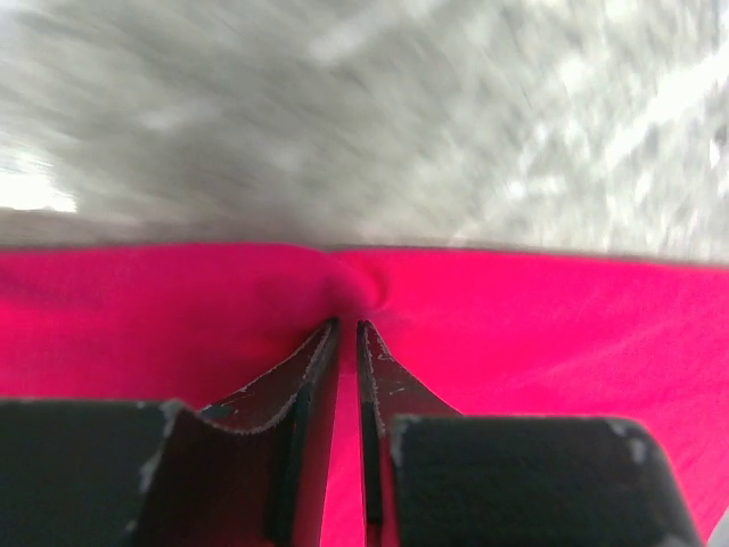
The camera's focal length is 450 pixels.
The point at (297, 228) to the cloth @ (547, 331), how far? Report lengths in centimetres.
Around 12.5 centimetres, point to point.
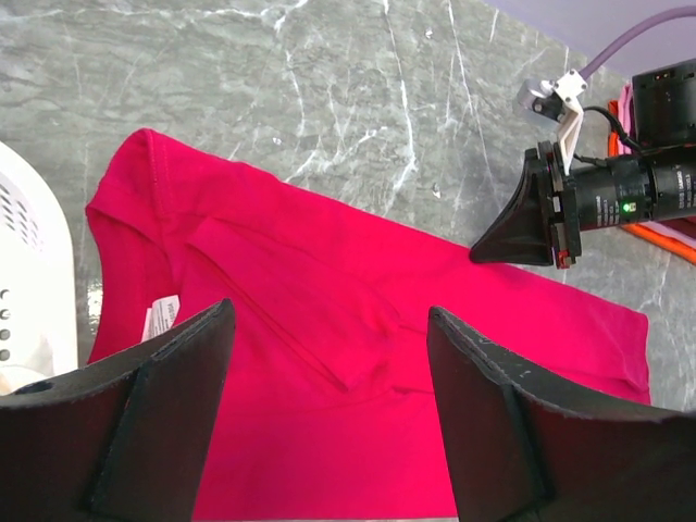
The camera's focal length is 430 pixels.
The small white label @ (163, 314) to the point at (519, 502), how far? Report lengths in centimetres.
Around 26.2 centimetres, point to point.
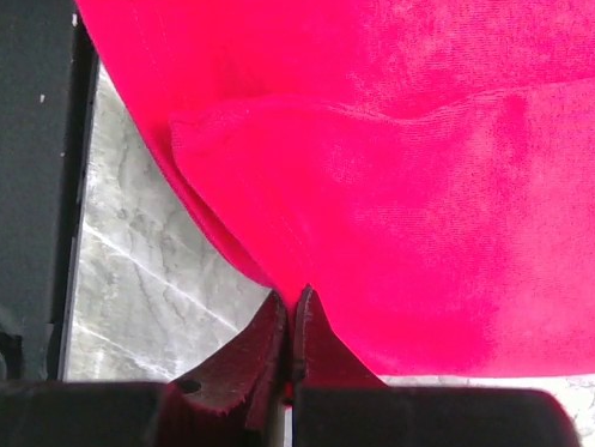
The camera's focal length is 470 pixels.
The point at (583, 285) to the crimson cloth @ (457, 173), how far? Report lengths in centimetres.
Around 6.2 centimetres, point to point.
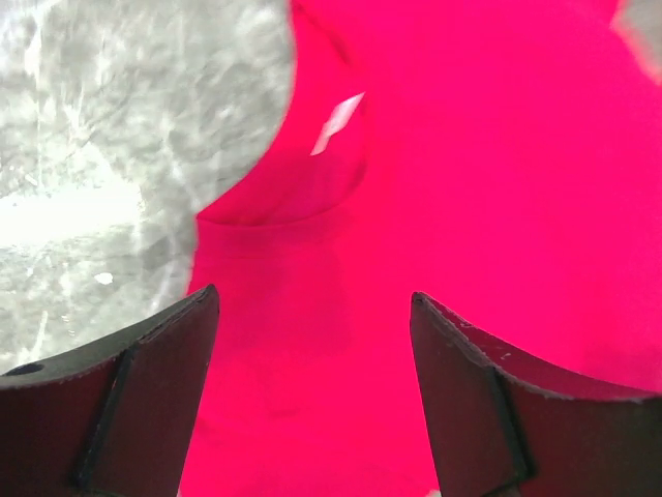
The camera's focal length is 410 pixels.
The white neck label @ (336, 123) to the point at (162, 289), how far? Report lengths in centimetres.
Around 15.0 centimetres, point to point.
